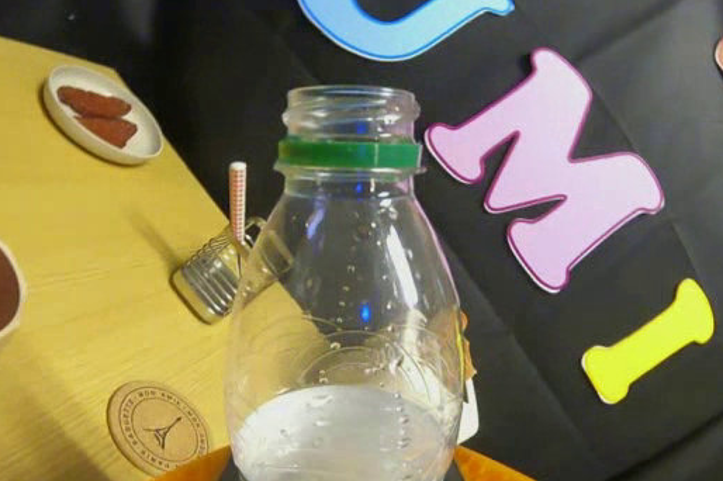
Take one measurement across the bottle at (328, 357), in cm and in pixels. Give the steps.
Real size ≈ 5.3 cm
Edge pixels: (229, 357), (460, 357)
Size in pixels = 460 − 229 = 231 px
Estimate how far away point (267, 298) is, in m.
0.097
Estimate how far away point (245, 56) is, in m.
0.688
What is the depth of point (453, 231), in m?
0.681
